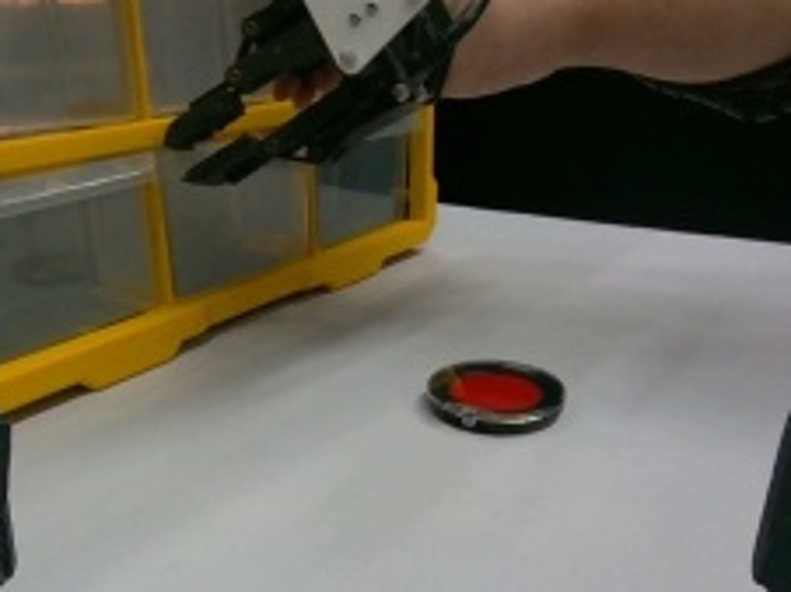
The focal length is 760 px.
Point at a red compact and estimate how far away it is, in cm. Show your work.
Pixel: (498, 397)
Edges: (428, 397), (565, 397)
Size in pixels = 565 - 428 = 137 px
Physical size ~ 6.0 cm
Distance = focal length * physical size / size in pixels = 760 * 6.0 / 137 = 33.3 cm
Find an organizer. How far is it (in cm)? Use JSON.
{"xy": [50, 264], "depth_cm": 35.1}
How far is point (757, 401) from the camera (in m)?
0.341
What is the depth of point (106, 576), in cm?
24.7
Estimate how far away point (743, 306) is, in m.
0.452
